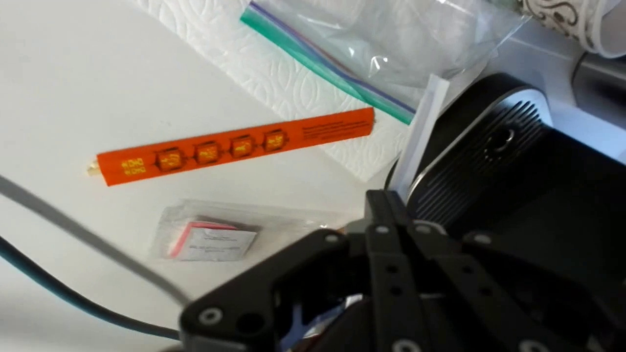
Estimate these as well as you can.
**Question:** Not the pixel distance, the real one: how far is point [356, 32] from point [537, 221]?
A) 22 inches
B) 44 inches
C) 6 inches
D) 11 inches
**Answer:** D

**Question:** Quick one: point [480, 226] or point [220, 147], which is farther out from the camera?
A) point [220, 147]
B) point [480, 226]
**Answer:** B

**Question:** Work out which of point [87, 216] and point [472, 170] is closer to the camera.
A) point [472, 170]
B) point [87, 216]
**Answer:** B

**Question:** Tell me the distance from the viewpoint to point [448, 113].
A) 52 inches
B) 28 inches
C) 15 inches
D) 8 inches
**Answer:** C

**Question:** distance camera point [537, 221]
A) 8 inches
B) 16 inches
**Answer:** B

